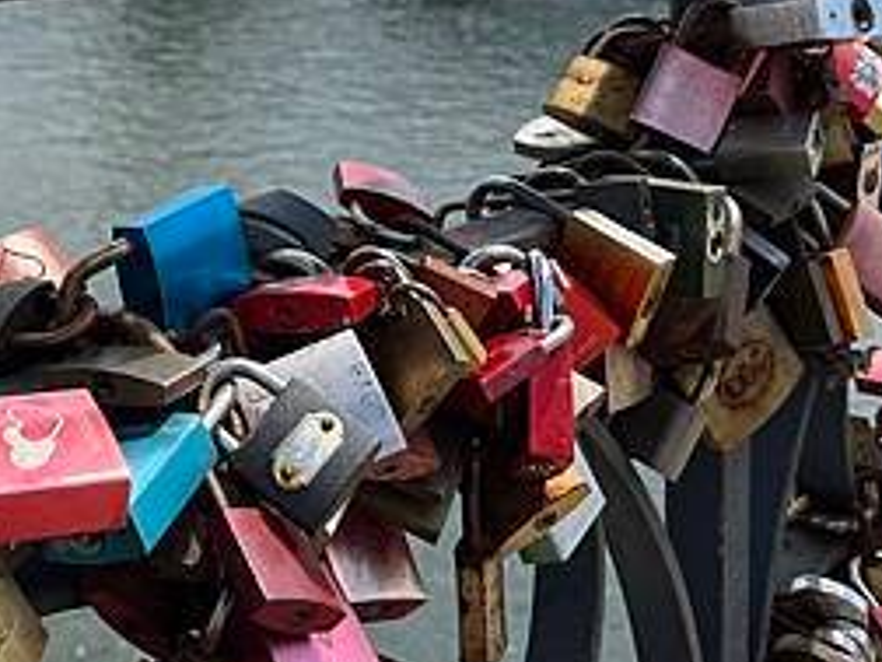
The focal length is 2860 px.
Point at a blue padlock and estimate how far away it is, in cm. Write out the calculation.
Position in the image: (148, 492)
Edge pixels: (82, 565), (204, 425)
Size in pixels = √((204 − 82)² + (565 − 425)²) = 186 px
Actual size ≈ 4.3 cm
Depth = focal length × actual size ÷ size in pixels = 2860 × 4.3 ÷ 186 = 66.1 cm
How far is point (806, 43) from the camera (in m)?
0.941
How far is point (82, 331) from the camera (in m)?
0.693
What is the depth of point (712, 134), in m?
0.940
